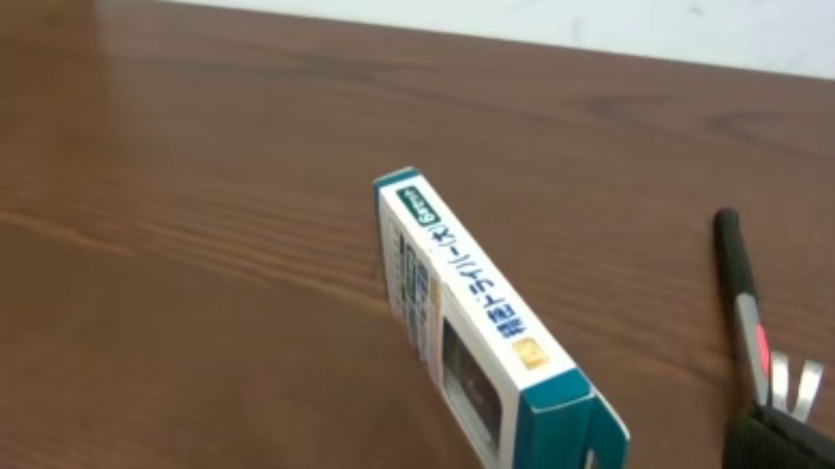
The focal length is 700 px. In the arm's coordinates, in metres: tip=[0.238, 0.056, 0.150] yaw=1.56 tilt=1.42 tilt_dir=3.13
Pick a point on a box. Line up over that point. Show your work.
Box: pixel (542, 429)
Going straight down, the gripper lands: below the picture
Offset right in the picture ≈ 0.049 m
Offset up in the picture ≈ 0.073 m
Picture right, in the arm's axes = (cos(yaw), sin(yaw)) = (cos(1.56), sin(1.56)) = (0.011, 1.000)
Picture up, in the arm's axes = (-sin(yaw), cos(yaw)) = (-1.000, 0.011)
Move = offset right × picture right + offset up × picture up = 0.049 × (0.011, 1.000) + 0.073 × (-1.000, 0.011) = (-0.072, 0.050) m
Target = tip + move = (0.238, 0.056) + (-0.072, 0.050) = (0.166, 0.106) m
Distance to move = √((-0.072)² + 0.050²) = 0.088 m
Lined up to begin with (within 0.02 m)? 0.088 ≥ 0.02, so no
